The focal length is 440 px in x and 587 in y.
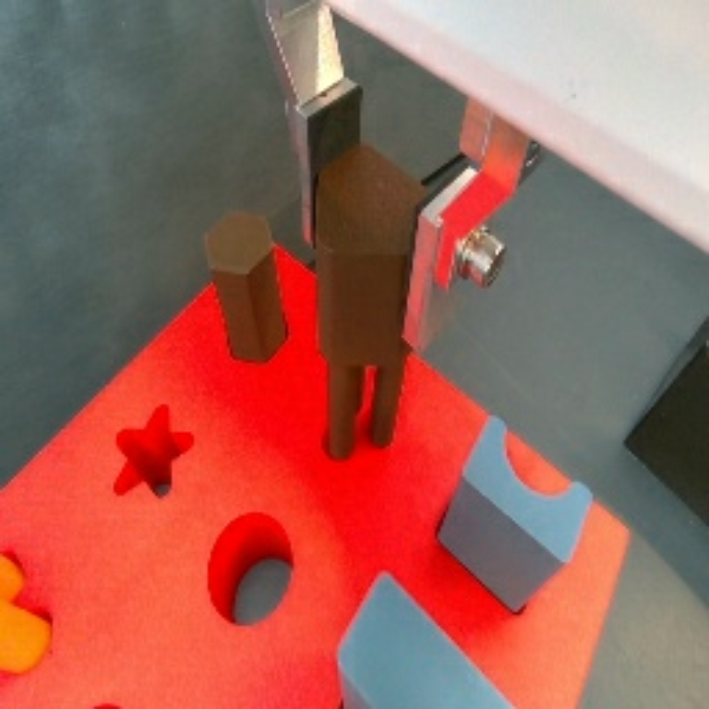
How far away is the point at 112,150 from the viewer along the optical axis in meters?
0.256

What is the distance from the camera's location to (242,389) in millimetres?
222

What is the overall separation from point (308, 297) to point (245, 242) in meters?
0.060

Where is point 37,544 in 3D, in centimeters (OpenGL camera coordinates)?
(-13.5, -6.1, -18.7)

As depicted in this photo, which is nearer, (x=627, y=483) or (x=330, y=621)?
(x=330, y=621)

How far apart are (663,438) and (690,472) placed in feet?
0.059

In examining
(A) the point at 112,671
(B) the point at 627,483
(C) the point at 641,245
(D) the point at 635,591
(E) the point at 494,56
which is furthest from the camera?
(C) the point at 641,245

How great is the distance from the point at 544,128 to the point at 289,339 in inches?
7.23

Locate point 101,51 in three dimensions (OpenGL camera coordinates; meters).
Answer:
(-0.143, 0.134, -0.250)

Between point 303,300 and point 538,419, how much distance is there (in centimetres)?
15.6

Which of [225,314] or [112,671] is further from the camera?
[225,314]

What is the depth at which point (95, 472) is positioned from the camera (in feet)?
0.662

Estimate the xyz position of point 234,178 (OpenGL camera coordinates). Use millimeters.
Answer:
(-76, 91, -292)

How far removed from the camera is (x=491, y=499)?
0.143 m

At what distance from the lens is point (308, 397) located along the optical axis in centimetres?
22.0

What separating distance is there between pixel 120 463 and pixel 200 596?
2.56 inches

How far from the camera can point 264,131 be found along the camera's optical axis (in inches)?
11.78

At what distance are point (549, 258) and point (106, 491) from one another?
31.8 centimetres

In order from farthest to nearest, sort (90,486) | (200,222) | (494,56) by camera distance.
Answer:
(200,222)
(90,486)
(494,56)

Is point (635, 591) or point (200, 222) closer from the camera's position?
point (635, 591)

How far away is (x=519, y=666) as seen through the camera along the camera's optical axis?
0.166 meters

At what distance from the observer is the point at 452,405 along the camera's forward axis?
0.713 ft

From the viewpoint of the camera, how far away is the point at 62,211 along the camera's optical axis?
0.247m
